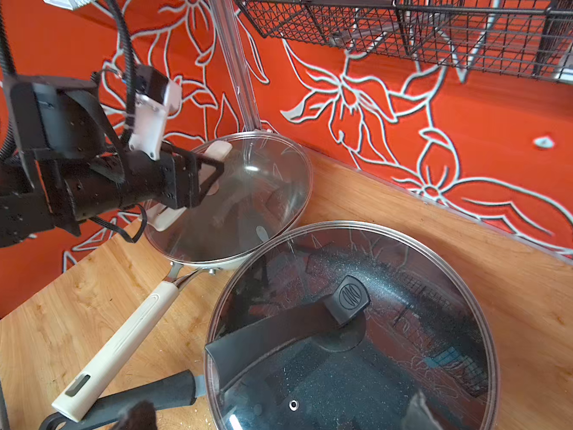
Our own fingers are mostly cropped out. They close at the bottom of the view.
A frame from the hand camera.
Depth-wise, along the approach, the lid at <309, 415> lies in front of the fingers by 116 mm.
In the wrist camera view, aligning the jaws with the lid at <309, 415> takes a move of 24 mm right and 162 mm down.
